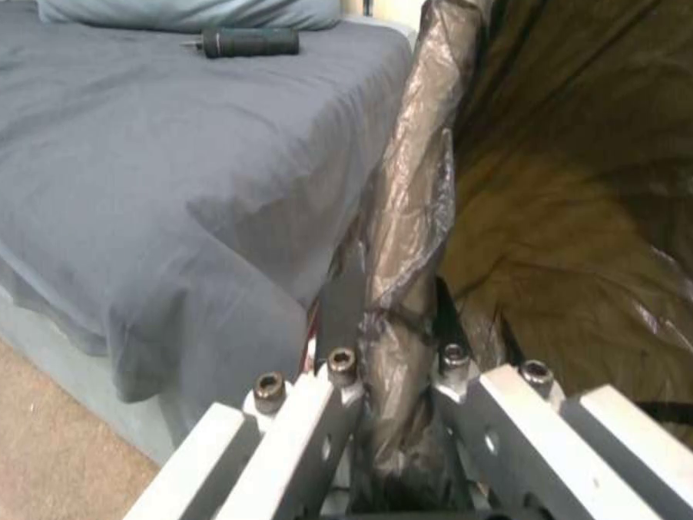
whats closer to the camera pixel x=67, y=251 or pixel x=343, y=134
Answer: pixel x=67, y=251
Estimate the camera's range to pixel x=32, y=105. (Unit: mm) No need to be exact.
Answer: 468 millimetres
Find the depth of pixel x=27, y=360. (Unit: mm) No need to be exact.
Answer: 585 millimetres
